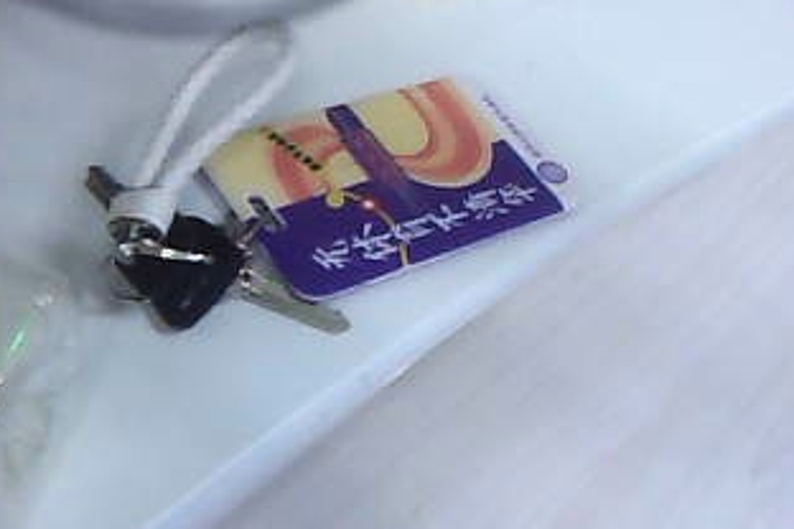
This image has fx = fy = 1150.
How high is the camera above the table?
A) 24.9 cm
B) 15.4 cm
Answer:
A
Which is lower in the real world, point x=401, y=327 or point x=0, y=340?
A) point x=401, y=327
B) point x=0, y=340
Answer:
A
